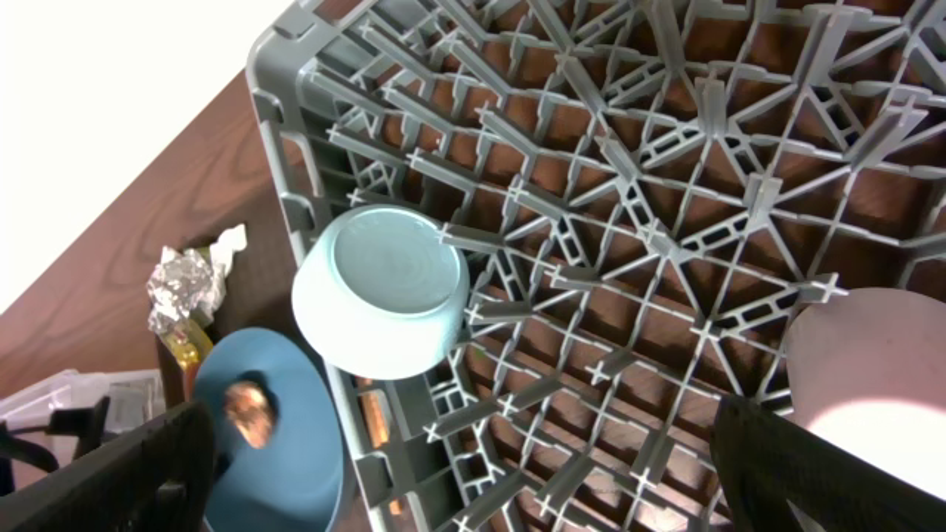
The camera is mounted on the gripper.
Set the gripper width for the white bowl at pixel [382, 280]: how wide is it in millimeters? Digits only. 104
